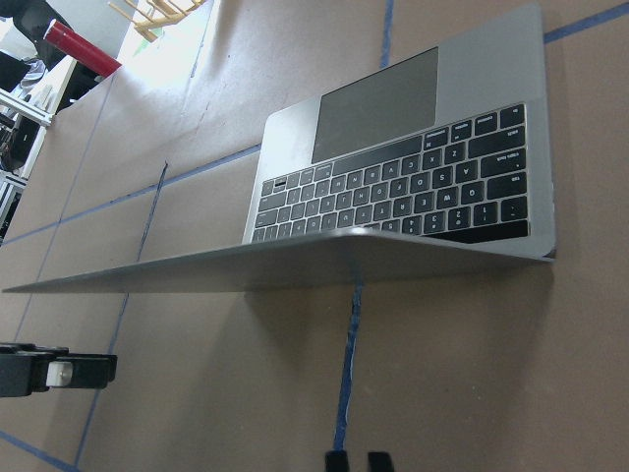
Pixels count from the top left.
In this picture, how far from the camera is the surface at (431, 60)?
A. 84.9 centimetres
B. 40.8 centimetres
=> B
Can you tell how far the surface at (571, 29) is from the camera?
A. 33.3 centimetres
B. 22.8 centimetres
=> A
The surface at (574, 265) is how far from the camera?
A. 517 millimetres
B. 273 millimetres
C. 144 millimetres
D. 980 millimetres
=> B
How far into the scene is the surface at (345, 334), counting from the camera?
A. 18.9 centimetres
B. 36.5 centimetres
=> B
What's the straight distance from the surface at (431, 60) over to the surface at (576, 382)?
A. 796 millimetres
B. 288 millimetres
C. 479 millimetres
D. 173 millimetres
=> B
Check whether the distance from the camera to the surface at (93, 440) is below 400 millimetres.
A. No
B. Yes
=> A
